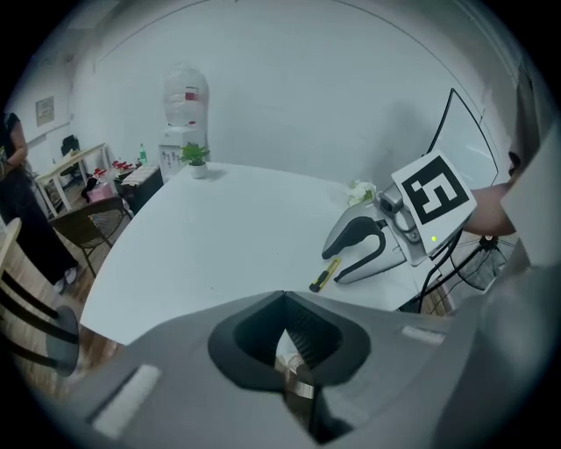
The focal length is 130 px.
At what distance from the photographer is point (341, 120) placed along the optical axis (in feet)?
2.479

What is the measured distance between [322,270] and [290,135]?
100.2 cm

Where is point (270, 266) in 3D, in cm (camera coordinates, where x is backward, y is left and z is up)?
(-20.6, 1.9, -6.6)

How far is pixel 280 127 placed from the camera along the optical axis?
85.0 cm

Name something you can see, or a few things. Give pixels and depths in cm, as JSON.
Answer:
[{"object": "knife", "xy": [323, 275], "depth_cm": 20.3}]

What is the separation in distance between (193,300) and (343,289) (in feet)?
0.736

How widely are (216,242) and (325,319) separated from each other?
207 millimetres

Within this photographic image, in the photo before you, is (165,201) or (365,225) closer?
(365,225)

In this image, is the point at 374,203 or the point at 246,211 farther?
the point at 246,211

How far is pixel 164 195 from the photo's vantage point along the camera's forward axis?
269 mm

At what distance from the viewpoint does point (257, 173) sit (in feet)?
1.616

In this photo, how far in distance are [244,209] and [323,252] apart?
0.200 metres

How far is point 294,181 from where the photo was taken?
51.0 cm

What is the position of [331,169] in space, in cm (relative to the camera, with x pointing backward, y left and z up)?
(-100.5, -40.9, 46.0)

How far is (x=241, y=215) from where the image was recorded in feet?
0.933

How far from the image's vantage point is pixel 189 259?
0.177m

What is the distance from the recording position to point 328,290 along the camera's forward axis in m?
0.192

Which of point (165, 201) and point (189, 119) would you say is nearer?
point (165, 201)
